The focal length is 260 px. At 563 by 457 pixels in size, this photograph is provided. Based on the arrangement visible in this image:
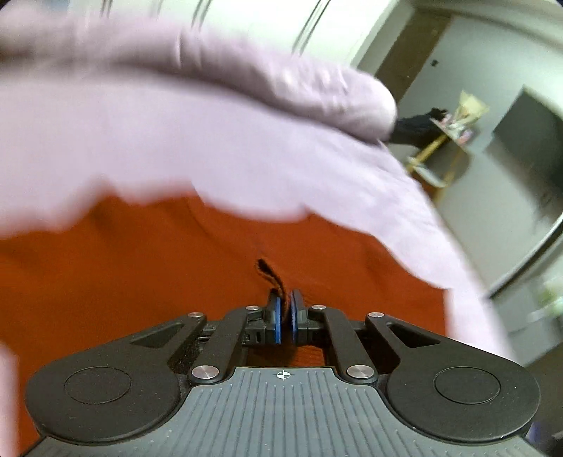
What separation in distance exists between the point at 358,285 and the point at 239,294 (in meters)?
0.15

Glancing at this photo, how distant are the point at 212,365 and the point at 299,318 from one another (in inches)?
2.04

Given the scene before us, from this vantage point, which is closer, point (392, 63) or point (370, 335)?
point (370, 335)

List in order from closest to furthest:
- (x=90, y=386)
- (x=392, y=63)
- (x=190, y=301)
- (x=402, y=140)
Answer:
(x=90, y=386) < (x=190, y=301) < (x=402, y=140) < (x=392, y=63)

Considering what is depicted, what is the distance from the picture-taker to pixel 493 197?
56.79 inches

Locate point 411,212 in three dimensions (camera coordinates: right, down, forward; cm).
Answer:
(30.1, -4.6, 55.5)

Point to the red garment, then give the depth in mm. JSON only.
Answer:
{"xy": [218, 267], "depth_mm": 243}

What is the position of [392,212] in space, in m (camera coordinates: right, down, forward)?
(0.226, -0.040, 0.504)

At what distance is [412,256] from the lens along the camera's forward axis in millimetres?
428

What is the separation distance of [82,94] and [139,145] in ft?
0.78

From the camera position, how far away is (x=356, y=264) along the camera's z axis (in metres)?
0.34

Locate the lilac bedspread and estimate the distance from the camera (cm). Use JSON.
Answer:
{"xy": [176, 141], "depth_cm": 36.4}

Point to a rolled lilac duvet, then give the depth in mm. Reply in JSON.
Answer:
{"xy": [282, 81], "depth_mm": 623}

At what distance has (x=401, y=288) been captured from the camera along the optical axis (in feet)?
1.12

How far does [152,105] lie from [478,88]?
100.83 inches

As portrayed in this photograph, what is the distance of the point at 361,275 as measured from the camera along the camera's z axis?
0.33m

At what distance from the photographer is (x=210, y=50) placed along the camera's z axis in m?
0.53

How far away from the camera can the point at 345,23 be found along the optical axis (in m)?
1.46

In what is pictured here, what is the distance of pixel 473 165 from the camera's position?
1.64 m

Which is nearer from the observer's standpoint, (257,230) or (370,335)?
(370,335)
